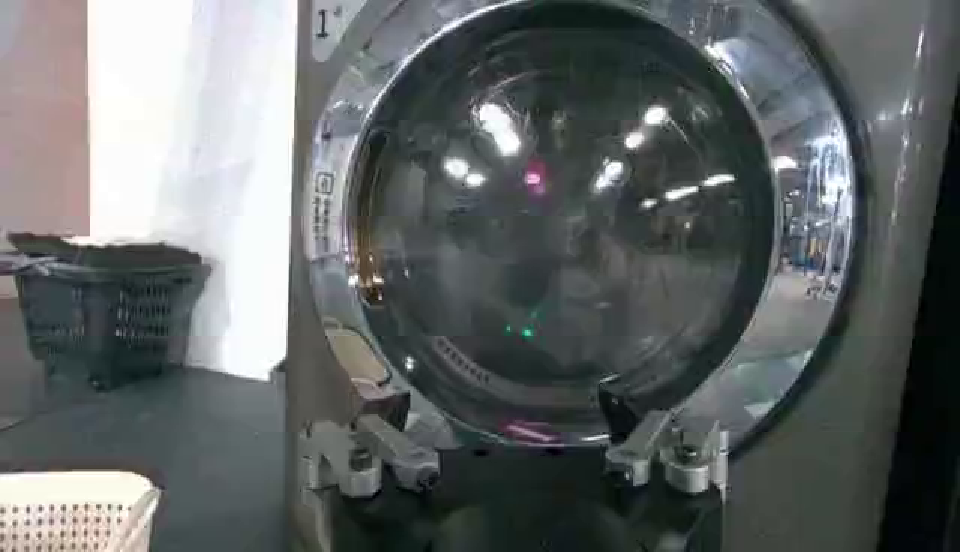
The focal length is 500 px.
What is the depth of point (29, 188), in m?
1.792
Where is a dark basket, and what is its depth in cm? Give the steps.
Position in the image: (104, 309)
Edges: (101, 389), (112, 244)
Size in the image = sqrt((112 - 101)^2 + (389 - 244)^2) = 145 px
Real size: about 44.2 cm
Depth = focal length * real size / size in the image = 500 * 44.2 / 145 = 152.4 cm
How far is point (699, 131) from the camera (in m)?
0.492
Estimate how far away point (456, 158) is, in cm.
58.1
